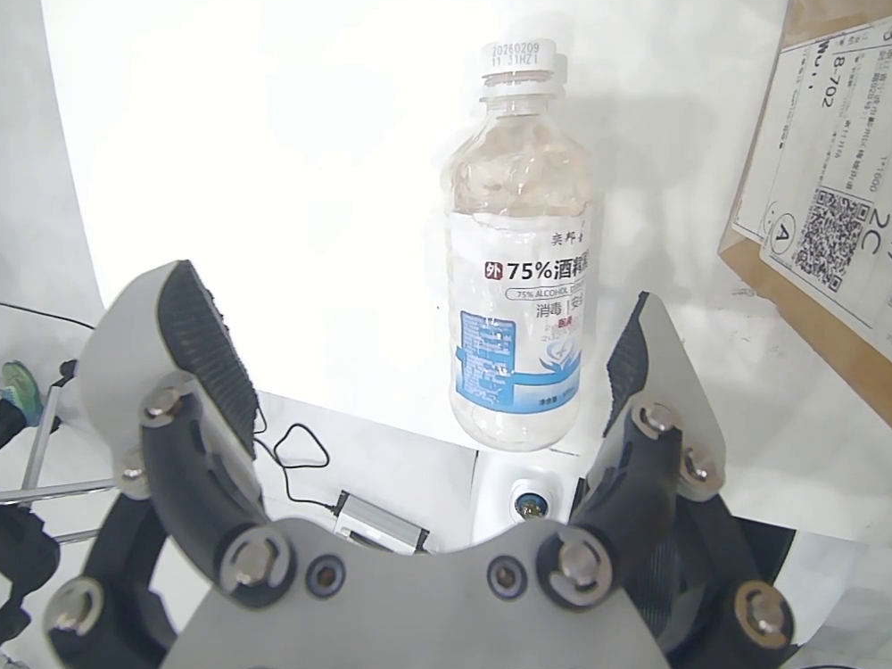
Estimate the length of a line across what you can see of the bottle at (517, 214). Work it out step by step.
Real size ≈ 16.7 cm
Endpoints: (512, 42), (525, 450)
Size in the image = √((525 − 512)² + (450 − 42)²) = 408 px
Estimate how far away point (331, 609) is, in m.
0.054
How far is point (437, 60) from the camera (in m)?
0.204
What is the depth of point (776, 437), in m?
0.233
